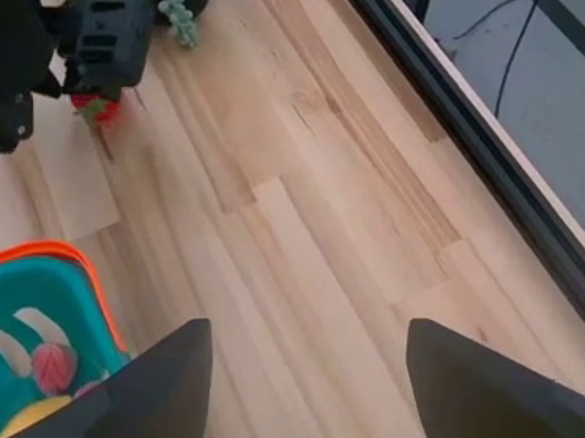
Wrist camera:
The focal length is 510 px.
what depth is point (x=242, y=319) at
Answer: That's 0.339 m.
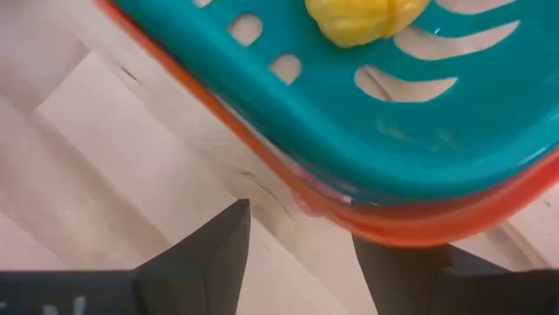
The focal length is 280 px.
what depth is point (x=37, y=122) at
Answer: That's 0.141 m.
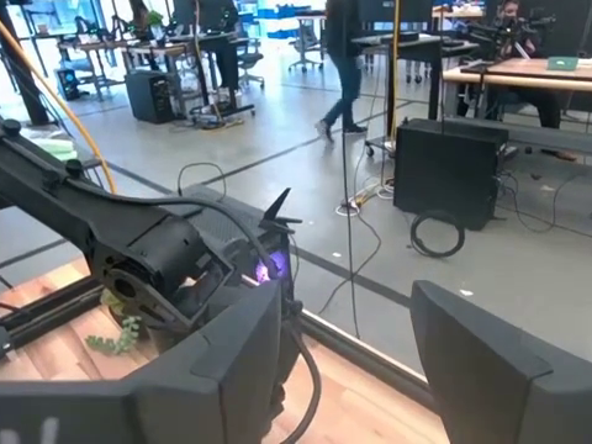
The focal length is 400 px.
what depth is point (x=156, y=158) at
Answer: That's 3.938 m.
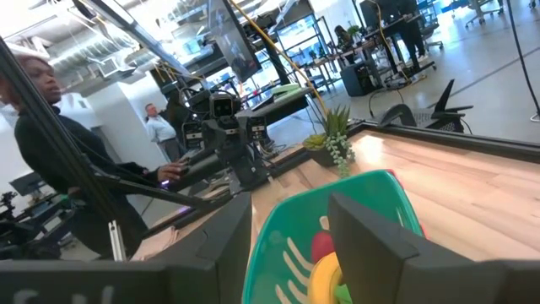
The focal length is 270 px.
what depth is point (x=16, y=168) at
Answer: That's 4.145 m.
